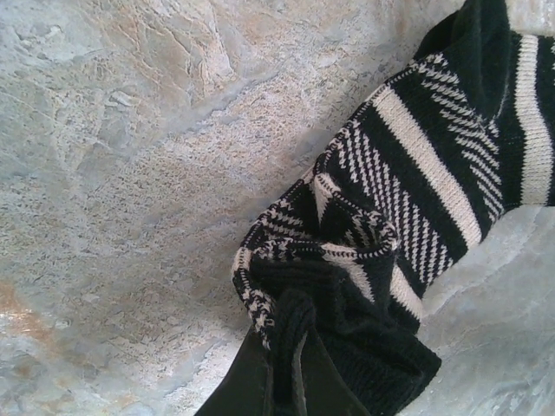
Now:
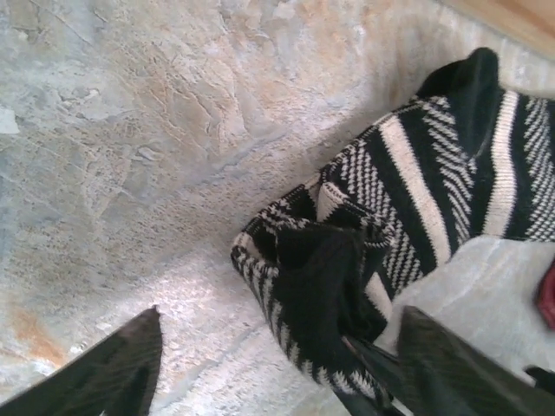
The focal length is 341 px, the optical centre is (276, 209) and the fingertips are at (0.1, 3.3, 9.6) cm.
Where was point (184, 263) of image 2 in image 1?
[175, 225]
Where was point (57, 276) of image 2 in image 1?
[33, 240]
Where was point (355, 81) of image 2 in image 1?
[354, 11]
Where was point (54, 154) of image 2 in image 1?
[17, 101]
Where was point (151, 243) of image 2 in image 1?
[136, 202]
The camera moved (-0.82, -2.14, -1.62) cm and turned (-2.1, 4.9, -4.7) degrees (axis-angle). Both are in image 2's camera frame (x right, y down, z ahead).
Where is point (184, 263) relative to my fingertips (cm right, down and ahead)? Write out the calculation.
Match in image 1: (175, 225)
Lens distortion: small
Without the rotation = (175, 225) rotated by (2.1, -4.9, 4.7) degrees = (142, 203)
Parallax in y = 203 - 263 = -60 px
Pixels from centre = 203 - 209 = -6 px
Depth = (focal length × move down - pixels from centre × move ahead) / parallax = (341 × (-2.14) - (-6) × (-1.62)) / (-60) = (-729.74 - 9.72) / (-60) = -739.46 / (-60) = 12.3 cm
Right of the camera = (x - centre x) × depth / focal length = (184 - 276) × 12.3 / 341 = -3.3 cm
Down from the camera = (y - centre y) × depth / focal length = (263 - 209) × 12.3 / 341 = 1.9 cm
Offset = (right, down, depth) - fingertips = (-3.3, 1.9, 12.3) - (0.1, 3.3, 9.6) = (-3.4, -1.4, 2.7) cm
Between the fingers? no
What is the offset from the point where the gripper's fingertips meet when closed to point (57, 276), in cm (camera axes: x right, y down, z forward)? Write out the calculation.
Match in image 1: (33, 240)
Lens distortion: small
Without the rotation = (33, 240) rotated by (2.1, -4.9, 4.7) degrees = (-15, 207)
Parallax in x = -15 - 57 = -72 px
Pixels from centre = -15 - 276 = -291 px
Depth = (focal length × move right - pixels from centre × move ahead) / parallax = (341 × (-0.82) - (-291) × (-1.62)) / (-72) = (-279.62 - 471.42) / (-72) = -751.04 / (-72) = 10.4 cm
Right of the camera = (x - centre x) × depth / focal length = (57 - 276) × 10.4 / 341 = -6.7 cm
Down from the camera = (y - centre y) × depth / focal length = (276 - 209) × 10.4 / 341 = 2.0 cm
Offset = (right, down, depth) - fingertips = (-6.7, 2.0, 10.4) - (0.1, 3.3, 9.6) = (-6.8, -1.3, 0.8) cm
Between the fingers? no
